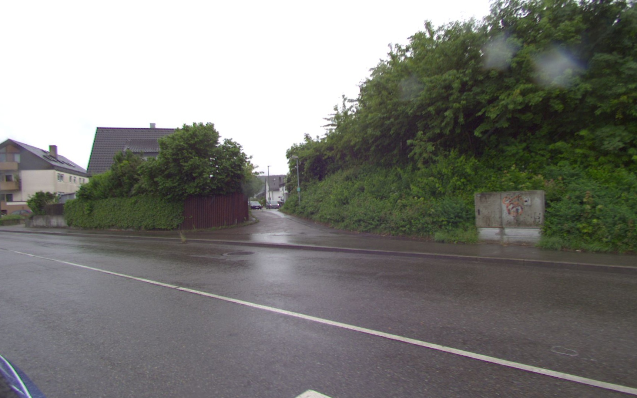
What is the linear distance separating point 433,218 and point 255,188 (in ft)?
37.8

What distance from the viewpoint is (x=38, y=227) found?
29.7m

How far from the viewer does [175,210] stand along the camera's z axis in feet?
62.7

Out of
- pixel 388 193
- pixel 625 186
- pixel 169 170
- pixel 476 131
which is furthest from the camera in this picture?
pixel 169 170

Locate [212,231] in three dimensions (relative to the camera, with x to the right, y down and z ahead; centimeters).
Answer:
(-535, 159, 1857)

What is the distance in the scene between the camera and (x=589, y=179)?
1172 centimetres

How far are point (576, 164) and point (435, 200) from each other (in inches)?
180

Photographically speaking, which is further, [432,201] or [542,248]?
[432,201]

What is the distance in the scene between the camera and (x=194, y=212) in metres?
19.0

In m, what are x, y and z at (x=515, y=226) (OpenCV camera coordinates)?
(6.05, 0.81, 11.44)

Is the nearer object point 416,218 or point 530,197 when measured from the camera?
point 530,197

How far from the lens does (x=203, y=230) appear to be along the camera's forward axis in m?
19.0

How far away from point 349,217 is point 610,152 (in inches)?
367

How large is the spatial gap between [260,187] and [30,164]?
47878 millimetres

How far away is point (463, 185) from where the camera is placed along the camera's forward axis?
13528 millimetres

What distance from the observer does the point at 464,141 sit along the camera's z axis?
1504 centimetres

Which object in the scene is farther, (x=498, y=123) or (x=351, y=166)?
(x=351, y=166)

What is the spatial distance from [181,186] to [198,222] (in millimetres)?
2017

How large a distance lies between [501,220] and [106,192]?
69.9ft

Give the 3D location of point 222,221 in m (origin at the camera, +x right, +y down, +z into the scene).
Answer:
(-5.08, 1.14, 19.40)

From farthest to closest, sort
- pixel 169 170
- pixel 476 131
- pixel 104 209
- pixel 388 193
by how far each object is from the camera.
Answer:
1. pixel 104 209
2. pixel 169 170
3. pixel 388 193
4. pixel 476 131

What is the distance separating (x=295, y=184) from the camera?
30.6 metres

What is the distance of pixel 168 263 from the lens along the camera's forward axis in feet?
62.4
